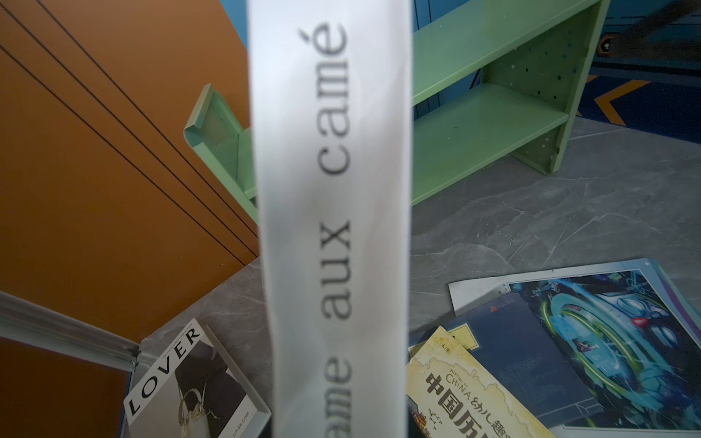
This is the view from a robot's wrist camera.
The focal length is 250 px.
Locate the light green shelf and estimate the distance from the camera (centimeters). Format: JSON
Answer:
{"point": [486, 125], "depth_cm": 44.1}
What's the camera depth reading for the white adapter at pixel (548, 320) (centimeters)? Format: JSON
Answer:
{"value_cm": null}
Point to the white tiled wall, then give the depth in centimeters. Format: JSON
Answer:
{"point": null, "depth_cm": null}
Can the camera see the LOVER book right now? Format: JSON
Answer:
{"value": true}
